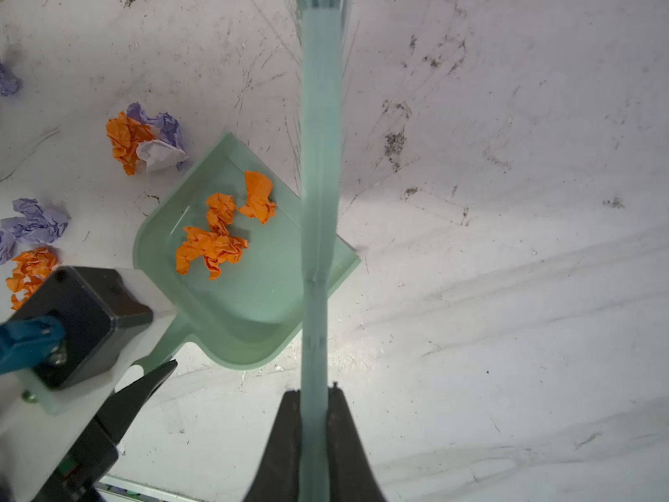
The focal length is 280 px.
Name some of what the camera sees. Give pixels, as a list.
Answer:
- green brush (320, 174)

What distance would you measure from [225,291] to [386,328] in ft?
0.450

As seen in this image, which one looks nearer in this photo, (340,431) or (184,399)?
(340,431)

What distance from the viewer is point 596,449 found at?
0.783 feet

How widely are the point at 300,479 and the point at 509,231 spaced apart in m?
0.214

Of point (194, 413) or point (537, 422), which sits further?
point (194, 413)

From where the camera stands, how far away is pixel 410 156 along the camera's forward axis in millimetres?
219

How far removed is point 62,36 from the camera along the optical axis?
22.2cm

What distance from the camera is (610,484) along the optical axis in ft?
0.792

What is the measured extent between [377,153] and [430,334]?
140mm

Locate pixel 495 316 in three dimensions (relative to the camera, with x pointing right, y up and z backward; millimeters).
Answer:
(122, -47, -230)

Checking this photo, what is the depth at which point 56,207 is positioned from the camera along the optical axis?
0.243 m

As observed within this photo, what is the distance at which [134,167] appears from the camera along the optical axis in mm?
224

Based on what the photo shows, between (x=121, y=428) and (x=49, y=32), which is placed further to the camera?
(x=49, y=32)

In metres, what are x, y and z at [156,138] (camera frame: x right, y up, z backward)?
(-0.145, 0.085, -0.214)

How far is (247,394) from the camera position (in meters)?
0.253

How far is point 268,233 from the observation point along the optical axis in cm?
23.0

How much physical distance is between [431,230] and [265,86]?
169mm
